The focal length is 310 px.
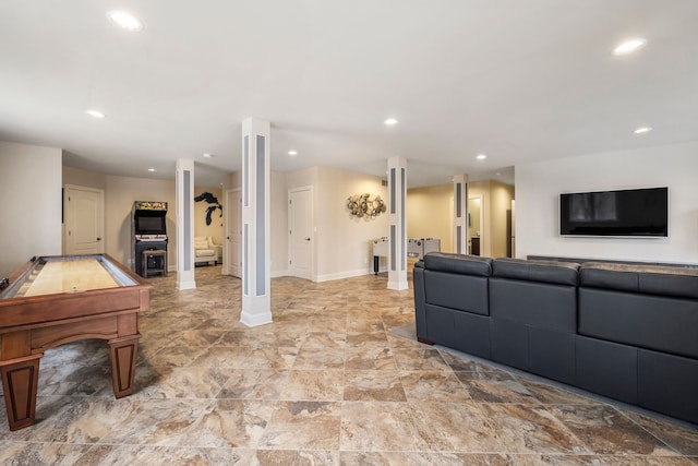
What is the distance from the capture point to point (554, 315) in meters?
2.14

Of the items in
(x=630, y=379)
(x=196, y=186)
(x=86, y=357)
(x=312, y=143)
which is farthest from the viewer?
(x=196, y=186)

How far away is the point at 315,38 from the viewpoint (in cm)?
205

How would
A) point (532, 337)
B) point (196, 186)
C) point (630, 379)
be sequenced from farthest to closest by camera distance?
point (196, 186), point (532, 337), point (630, 379)

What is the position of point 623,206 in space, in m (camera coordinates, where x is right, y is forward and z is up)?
(4.65, 5.19, 0.44)

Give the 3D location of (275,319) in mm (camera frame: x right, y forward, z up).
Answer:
(-918, 3818, -1075)

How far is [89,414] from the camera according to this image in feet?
6.21

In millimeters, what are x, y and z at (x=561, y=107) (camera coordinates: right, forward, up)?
(2275, 3283, 1345)

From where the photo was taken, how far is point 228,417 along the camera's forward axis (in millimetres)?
1863

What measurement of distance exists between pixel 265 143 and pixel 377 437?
10.3 feet

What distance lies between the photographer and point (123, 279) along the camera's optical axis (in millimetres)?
2449

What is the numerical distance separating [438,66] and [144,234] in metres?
7.30

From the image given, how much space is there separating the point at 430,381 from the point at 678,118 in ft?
14.3

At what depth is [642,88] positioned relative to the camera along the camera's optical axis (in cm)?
285

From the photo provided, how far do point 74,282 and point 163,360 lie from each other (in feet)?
3.11

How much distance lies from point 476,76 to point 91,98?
3.61 metres

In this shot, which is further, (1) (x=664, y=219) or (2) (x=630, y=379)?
(1) (x=664, y=219)

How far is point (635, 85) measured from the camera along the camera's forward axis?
2.79 metres

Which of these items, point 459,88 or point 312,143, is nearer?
point 459,88

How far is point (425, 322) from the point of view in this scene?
9.57 feet

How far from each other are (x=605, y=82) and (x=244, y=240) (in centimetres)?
391

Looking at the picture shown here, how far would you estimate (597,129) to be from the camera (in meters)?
4.05
